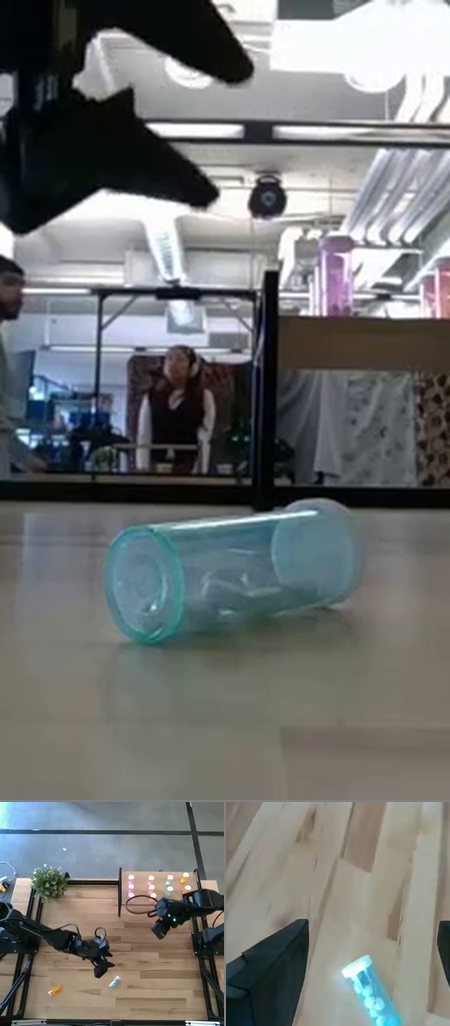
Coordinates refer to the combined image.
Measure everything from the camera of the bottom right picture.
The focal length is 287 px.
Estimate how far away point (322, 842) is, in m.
0.301
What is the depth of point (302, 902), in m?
0.265
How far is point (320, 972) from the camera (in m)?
0.247
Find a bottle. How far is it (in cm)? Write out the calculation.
Position in the image: (369, 994)
Edges: (362, 1002), (386, 990)
Span in the image = √((386 - 362)² + (1002 - 990)²) = 27 px
True span ≈ 2.4 cm
Distance = focal length × true span / span in the image = 287 × 2.4 / 27 = 25.5 cm
